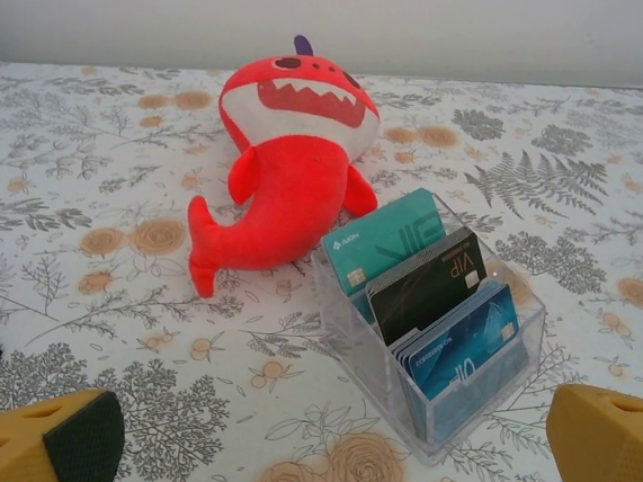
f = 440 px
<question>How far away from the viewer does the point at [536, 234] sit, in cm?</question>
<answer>37.0 cm</answer>
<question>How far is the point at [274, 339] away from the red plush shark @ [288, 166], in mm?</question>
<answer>118 mm</answer>
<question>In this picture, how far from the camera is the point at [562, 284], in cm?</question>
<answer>33.3 cm</answer>
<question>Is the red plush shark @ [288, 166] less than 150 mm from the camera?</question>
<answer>no</answer>
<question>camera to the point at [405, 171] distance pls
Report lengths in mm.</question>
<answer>417 mm</answer>
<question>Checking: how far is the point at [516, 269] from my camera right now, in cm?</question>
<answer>34.1 cm</answer>
